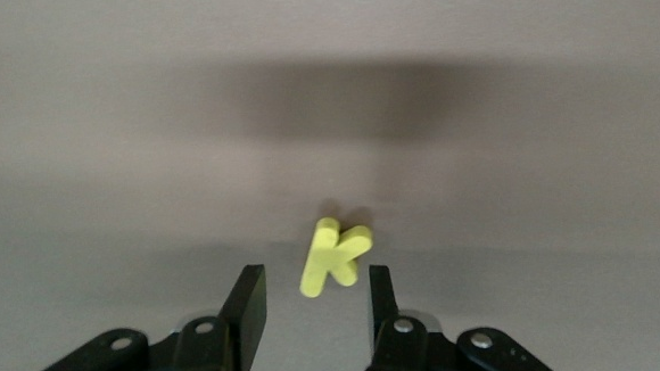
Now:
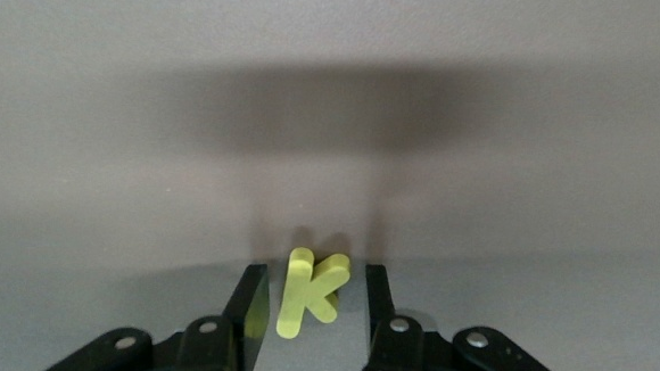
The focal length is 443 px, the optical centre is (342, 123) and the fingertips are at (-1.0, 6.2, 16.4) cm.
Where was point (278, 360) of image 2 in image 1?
[297, 317]
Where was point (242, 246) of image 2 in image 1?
[263, 223]
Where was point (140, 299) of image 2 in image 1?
[167, 269]
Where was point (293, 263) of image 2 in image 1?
[319, 230]
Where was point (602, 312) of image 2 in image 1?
[599, 301]
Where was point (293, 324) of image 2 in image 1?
[315, 285]
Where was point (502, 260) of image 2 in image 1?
[508, 248]
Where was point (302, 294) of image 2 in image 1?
[325, 259]
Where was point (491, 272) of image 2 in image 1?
[496, 259]
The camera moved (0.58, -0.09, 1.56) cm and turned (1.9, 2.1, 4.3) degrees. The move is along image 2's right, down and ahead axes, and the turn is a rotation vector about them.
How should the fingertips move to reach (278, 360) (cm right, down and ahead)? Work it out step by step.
Same point in image 1: (297, 317)
Lens distortion: small
With the camera's turn undone = (297, 317) rotated by (-1.9, -2.1, -4.3) degrees = (295, 339)
Disparity in y = 339 - 360 = -21 px
Pixels from centre = 339 - 123 = 216 px
Depth = (focal length * move down - pixels from centre * move ahead) / disparity = (443 * (-0.09) - 216 * 1.56) / (-21) = (-39.87 - 336.96) / (-21) = -376.83 / (-21) = 17.9 cm
Right of the camera = (x - centre x) * depth / focal length = (278 - 342) * 17.9 / 443 = -2.6 cm
Down from the camera = (y - centre y) * depth / focal length = (360 - 123) * 17.9 / 443 = 9.6 cm
Offset = (right, down, depth) - fingertips = (-2.6, 9.6, 17.9) - (-1.0, 6.2, 16.4) = (-1.6, 3.4, 1.5) cm
Is that point where the fingertips would close? no
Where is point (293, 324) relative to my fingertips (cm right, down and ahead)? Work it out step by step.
Same point in image 1: (315, 285)
Lens distortion: small
With the camera's turn undone = (315, 285) rotated by (-1.9, -2.1, -4.3) degrees = (311, 304)
Disparity in y = 304 - 324 = -20 px
Pixels from centre = 304 - 123 = 181 px
Depth = (focal length * move down - pixels from centre * move ahead) / disparity = (443 * (-0.09) - 181 * 1.56) / (-20) = (-39.87 - 282.36) / (-20) = -322.23 / (-20) = 16.1 cm
Right of the camera = (x - centre x) * depth / focal length = (293 - 342) * 16.1 / 443 = -1.8 cm
Down from the camera = (y - centre y) * depth / focal length = (324 - 123) * 16.1 / 443 = 7.3 cm
Offset = (right, down, depth) - fingertips = (-1.8, 7.3, 16.1) - (-1.0, 6.2, 16.4) = (-0.8, 1.1, -0.3) cm
Is that point where the fingertips would close? maybe
